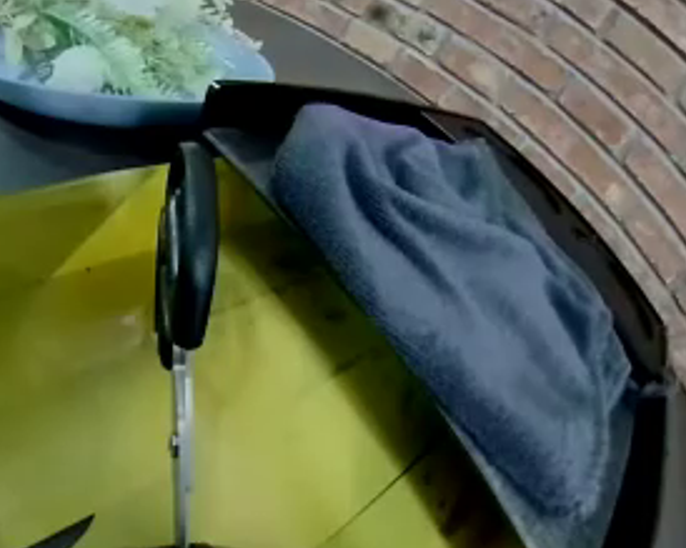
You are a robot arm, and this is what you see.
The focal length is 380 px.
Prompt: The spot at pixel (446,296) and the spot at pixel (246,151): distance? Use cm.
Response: About 8.6 cm

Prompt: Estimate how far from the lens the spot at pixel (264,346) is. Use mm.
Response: About 152 mm

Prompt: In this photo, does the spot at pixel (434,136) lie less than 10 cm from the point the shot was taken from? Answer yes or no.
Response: No

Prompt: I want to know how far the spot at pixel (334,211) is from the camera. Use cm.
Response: About 11.2 cm

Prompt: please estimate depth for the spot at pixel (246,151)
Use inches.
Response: About 5.5 in

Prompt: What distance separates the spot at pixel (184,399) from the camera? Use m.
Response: About 0.096 m

